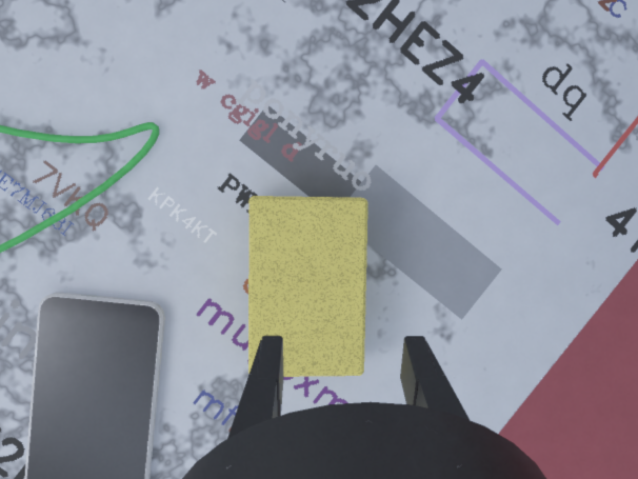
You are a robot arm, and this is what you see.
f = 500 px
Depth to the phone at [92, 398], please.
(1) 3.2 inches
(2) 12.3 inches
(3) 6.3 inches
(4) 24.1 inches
2
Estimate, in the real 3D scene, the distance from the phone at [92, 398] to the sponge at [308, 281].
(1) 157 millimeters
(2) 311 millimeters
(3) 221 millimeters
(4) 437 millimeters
1
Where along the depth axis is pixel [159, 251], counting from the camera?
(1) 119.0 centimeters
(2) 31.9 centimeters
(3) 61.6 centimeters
2
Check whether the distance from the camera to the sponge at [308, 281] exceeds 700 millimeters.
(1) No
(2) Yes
1
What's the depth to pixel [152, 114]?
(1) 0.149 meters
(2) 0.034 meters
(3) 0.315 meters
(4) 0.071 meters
3
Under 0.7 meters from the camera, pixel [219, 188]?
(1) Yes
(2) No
1
